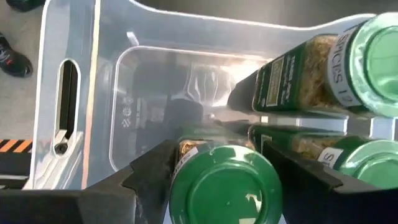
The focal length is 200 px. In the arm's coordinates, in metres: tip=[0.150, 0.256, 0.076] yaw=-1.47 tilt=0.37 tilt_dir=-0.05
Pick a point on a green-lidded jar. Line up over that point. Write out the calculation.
Green-lidded jar: at (222, 190)
Going straight down, the gripper lands at: (220, 147)
Error right in the image ~ -0.005 m
Error up in the image ~ -0.011 m
Image right, in the arm's axes = (cos(yaw), sin(yaw)) = (cos(-1.47), sin(-1.47)) = (0.101, -0.995)
Image up, in the arm's axes = (-sin(yaw), cos(yaw)) = (0.995, 0.101)
Move = error right * image right + error up * image up = -0.005 * (0.101, -0.995) + (-0.011) * (0.995, 0.101) = (-0.011, 0.004) m
New position = tip + move = (0.150, 0.256) + (-0.011, 0.004) = (0.139, 0.260) m
Length of the move = sqrt((-0.011)**2 + 0.004**2) = 0.012 m
Lined up before moving (within 0.02 m)? 0.012 < 0.02, so yes
